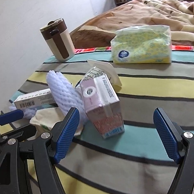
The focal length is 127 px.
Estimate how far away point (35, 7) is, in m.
0.938
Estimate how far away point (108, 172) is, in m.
0.126
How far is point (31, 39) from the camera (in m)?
1.004
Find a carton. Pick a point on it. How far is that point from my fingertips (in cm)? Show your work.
Where the fingertips would meet: at (116, 113), depth ≈ 12.9 cm
Carton: at (101, 106), depth ≈ 12.4 cm
Ahead = object depth - fingertip depth = 12.4 - 12.9 = -0.5 cm
Right of the fingertips ≈ -1.4 cm
Down from the fingertips ≈ -0.9 cm
Straight-line distance = sqrt(ahead^2 + right^2 + down^2) = sqrt((-0.5)^2 + (-1.4)^2 + (-0.9)^2) = 1.7 cm
